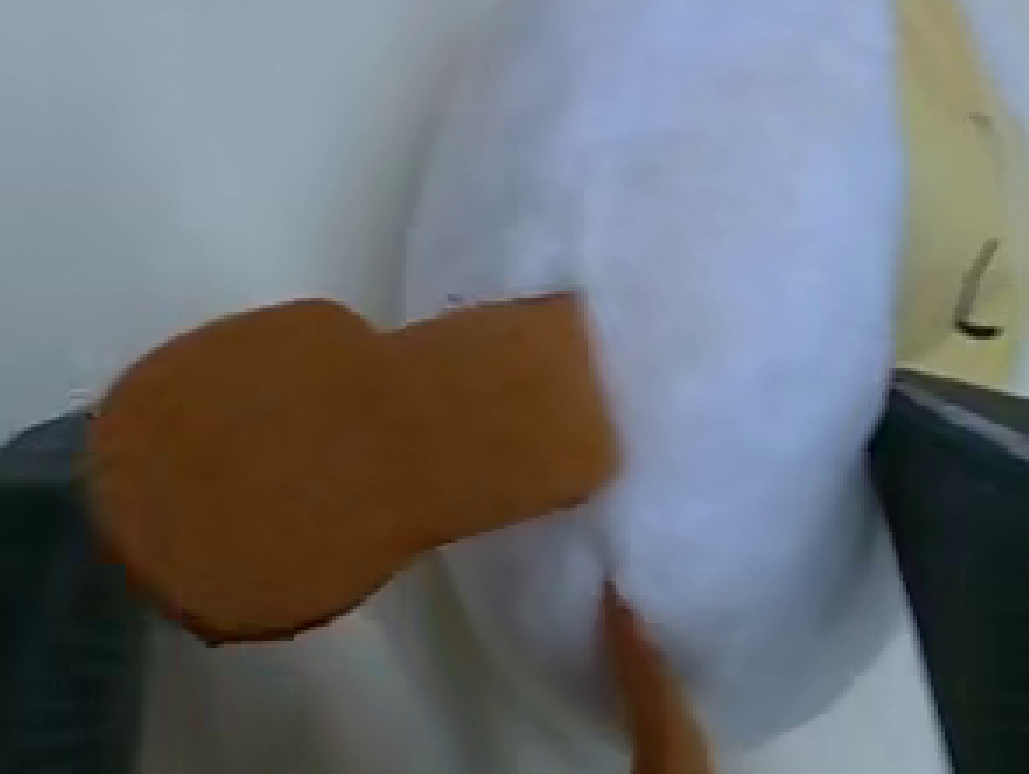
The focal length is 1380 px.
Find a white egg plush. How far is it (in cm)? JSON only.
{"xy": [673, 127], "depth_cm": 9.4}
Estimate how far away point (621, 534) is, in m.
0.086
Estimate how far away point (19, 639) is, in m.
0.066
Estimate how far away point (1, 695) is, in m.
0.065
